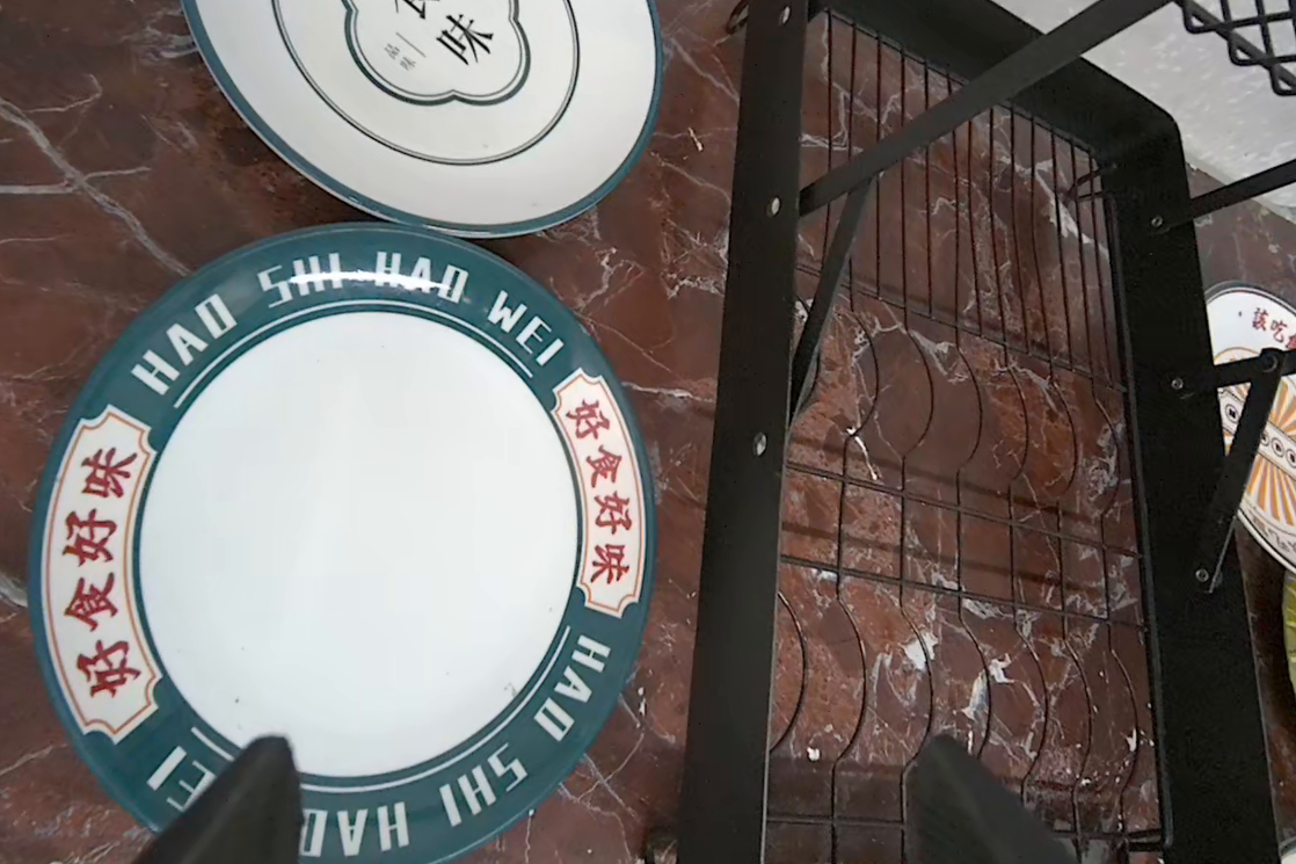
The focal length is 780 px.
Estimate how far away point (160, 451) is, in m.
0.248
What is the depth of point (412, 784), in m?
0.254
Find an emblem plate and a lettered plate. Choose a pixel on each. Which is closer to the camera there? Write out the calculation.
Emblem plate: at (436, 9), depth: about 33.9 cm
Lettered plate: at (352, 516), depth: about 27.3 cm
Compare the depths: 27.3 < 33.9
Closer to the camera: lettered plate
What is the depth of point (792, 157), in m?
0.324
